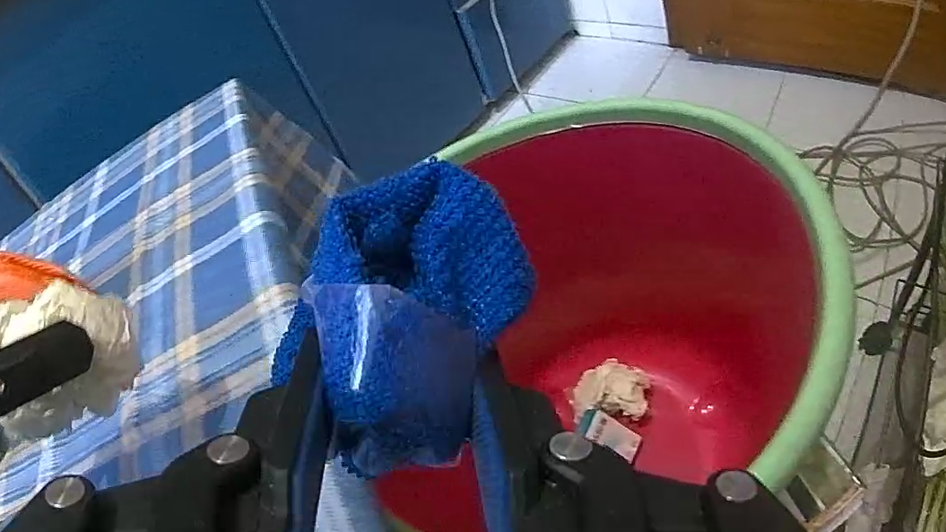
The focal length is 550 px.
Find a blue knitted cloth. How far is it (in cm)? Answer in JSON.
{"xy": [422, 272], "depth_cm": 11.1}
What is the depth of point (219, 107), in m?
0.46
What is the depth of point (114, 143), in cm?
73.0
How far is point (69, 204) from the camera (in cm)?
46.2
